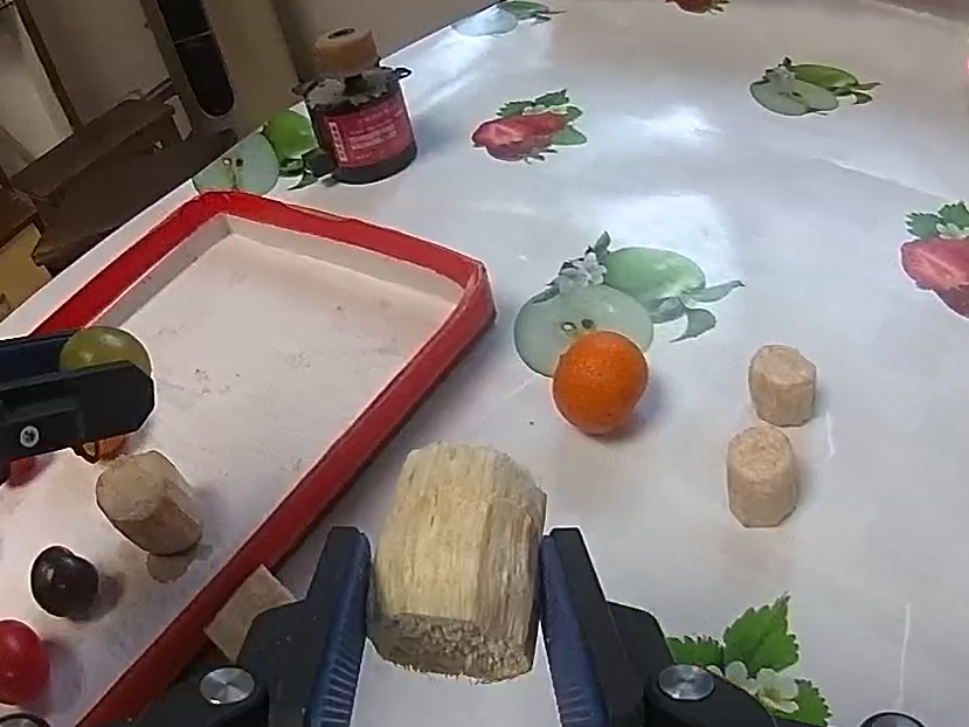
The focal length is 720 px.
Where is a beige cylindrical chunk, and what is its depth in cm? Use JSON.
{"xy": [452, 569], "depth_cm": 10.9}
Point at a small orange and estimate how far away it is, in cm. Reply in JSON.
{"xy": [602, 374], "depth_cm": 24.2}
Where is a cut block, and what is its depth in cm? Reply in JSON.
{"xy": [765, 469], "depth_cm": 20.5}
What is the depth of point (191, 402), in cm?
31.6
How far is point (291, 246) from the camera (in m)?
0.381
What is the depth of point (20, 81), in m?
1.736
